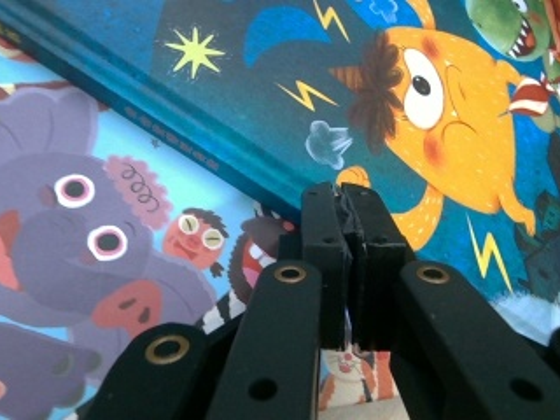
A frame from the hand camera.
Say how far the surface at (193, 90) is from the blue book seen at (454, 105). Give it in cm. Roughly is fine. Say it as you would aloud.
ten centimetres

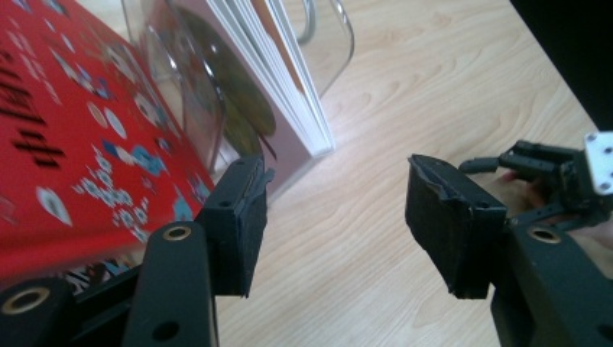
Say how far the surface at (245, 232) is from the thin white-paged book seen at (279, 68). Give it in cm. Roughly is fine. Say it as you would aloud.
eleven centimetres

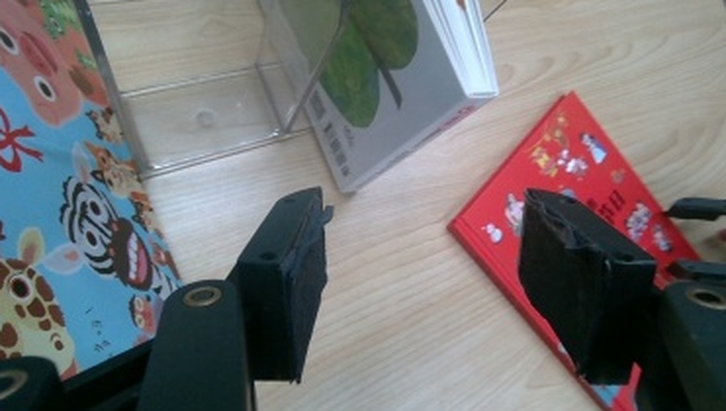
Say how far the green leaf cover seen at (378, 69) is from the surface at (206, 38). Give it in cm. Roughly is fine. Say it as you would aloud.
thirteen centimetres

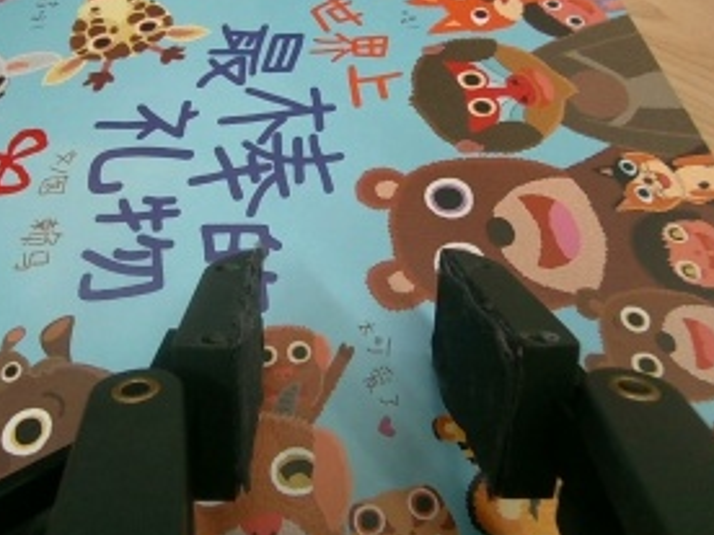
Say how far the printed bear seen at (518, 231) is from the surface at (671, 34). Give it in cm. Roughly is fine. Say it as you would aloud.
twelve centimetres

